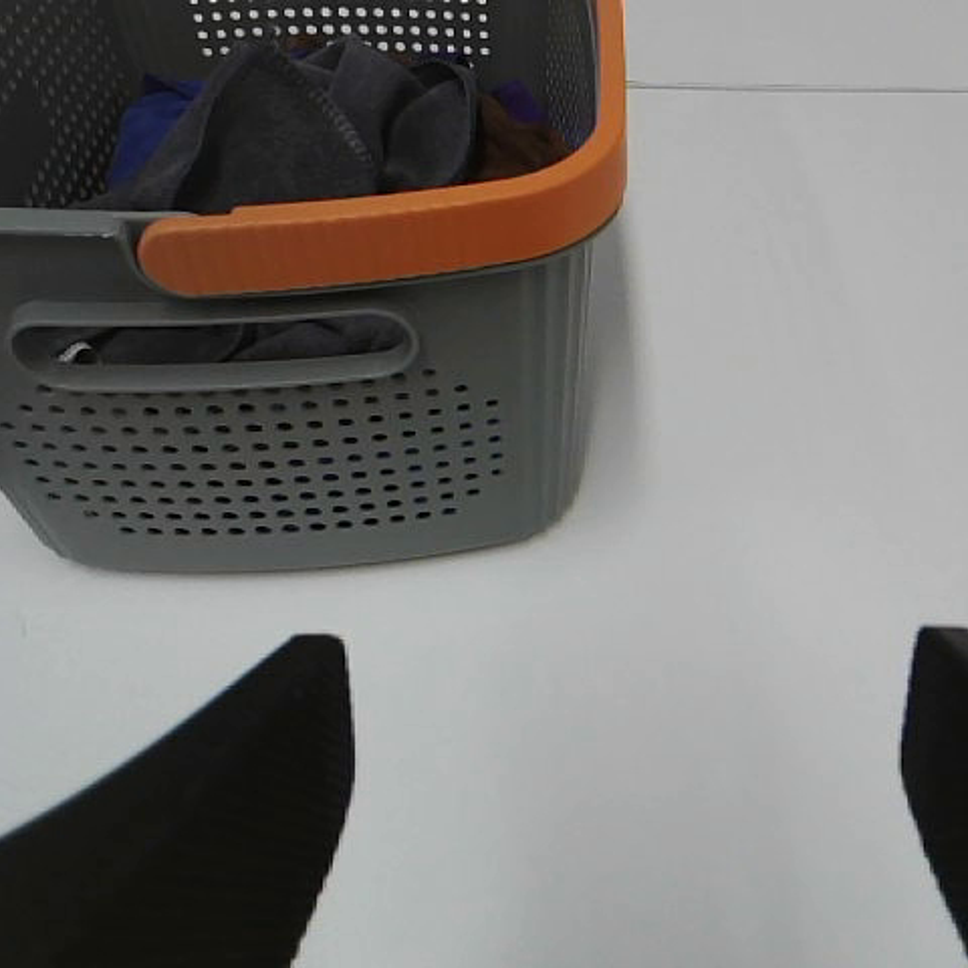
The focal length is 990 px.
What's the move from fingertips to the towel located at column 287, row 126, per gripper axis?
That's 0.138 metres left, 0.046 metres up and 0.344 metres forward.
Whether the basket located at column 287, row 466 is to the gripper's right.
No
